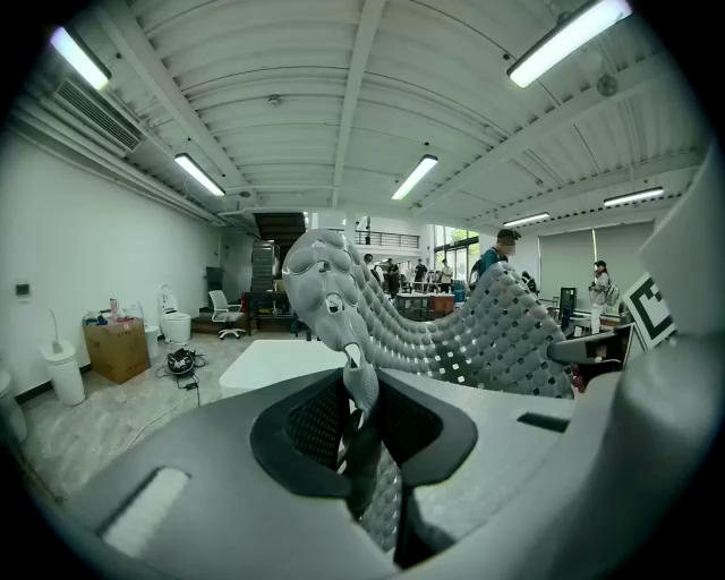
further back: point (233, 315) or point (301, 343) ... point (233, 315)
point (372, 129) distance to camera (m) ... 1.57
point (420, 219)/point (358, 154) closer to camera ... point (358, 154)
closer to camera (point (291, 167) vs point (402, 141)) ... point (402, 141)
